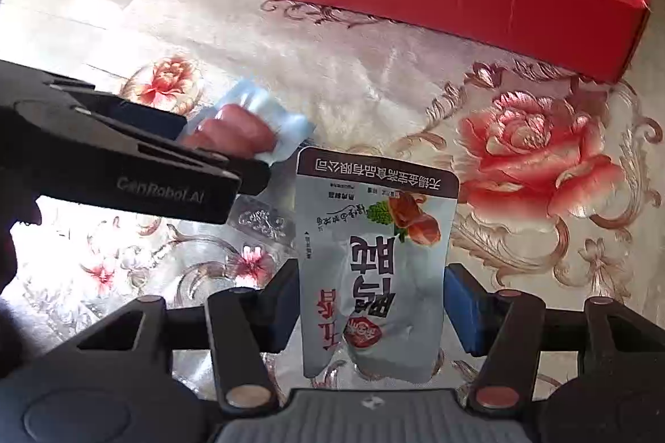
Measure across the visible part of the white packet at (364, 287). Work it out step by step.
Physical size ≈ 7.4 cm
Edges: (356, 365), (380, 157)
Size in pixels = sqrt((380 - 356)^2 + (365 - 157)^2) = 209 px
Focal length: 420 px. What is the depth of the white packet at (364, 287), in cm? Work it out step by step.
Distance from the camera = focal length * physical size / size in pixels = 420 * 7.4 / 209 = 14.9 cm
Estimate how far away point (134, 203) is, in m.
0.116
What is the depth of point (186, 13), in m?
0.331
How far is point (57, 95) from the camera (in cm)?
13.7
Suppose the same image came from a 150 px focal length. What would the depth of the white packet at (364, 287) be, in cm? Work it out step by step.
Distance from the camera = focal length * physical size / size in pixels = 150 * 7.4 / 209 = 5.3 cm
